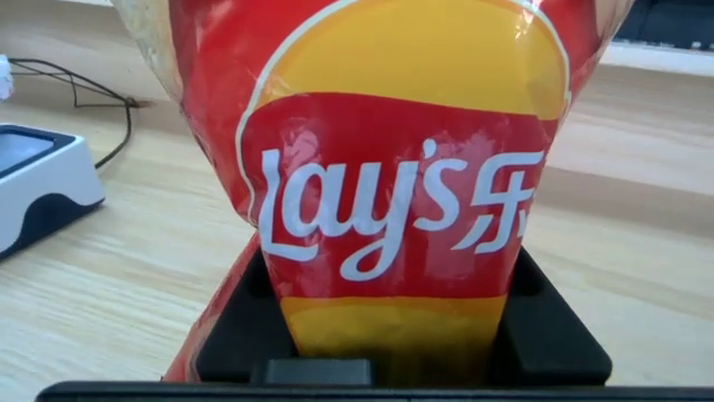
### In terms of depth, which comes first from the camera: pixel column 182, row 155 or pixel column 23, row 204?
pixel column 23, row 204

### From this vantage point, how far off is pixel column 180, row 297? Roughly is fine.
~26 centimeters

### Pixel column 118, row 314 or pixel column 621, row 125, which one's closer?
pixel column 118, row 314

### At what distance from the camera does pixel column 614, row 82 appear? Roughly is fine.
~44 centimeters

### I want to know how far pixel column 164, row 150 is from the camera. Roughly is fine.
~49 centimeters

